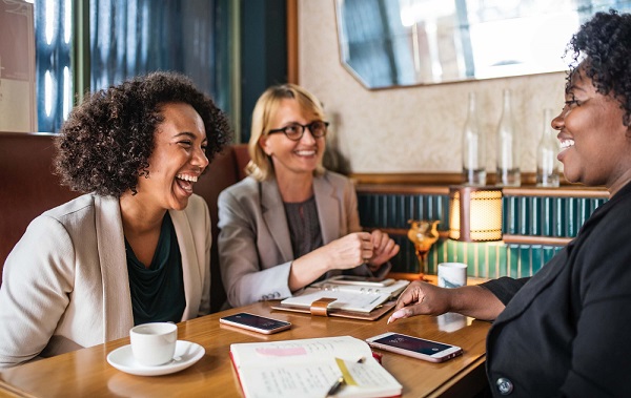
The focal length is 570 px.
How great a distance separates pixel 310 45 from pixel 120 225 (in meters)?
2.10

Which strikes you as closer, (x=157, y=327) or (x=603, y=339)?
(x=603, y=339)

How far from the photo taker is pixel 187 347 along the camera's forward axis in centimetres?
132

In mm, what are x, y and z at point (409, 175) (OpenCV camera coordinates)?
(520, -128, 3135)

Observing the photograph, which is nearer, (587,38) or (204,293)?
(587,38)

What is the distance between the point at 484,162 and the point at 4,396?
2.30m

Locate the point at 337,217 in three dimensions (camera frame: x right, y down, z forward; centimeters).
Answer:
(10, 9, 258)

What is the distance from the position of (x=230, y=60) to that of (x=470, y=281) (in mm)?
1944

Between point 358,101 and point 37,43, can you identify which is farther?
point 358,101

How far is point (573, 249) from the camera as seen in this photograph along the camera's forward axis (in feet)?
3.78

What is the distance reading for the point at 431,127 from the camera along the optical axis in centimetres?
306

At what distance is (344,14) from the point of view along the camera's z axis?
10.8ft

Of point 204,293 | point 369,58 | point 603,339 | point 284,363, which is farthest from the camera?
point 369,58

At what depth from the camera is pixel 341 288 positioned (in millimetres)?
1991

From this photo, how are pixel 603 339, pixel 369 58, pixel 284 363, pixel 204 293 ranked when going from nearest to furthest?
pixel 603 339 < pixel 284 363 < pixel 204 293 < pixel 369 58

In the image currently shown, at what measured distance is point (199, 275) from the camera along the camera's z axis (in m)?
2.03

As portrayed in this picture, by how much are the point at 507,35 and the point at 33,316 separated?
241cm

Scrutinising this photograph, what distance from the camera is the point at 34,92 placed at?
225 cm

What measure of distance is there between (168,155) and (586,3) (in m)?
2.02

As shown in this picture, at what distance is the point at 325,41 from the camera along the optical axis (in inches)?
134

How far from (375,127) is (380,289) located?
1.49 m

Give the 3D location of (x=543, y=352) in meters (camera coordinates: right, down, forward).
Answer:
(0.46, 0.31, 1.15)

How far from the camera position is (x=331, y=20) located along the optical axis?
338 centimetres
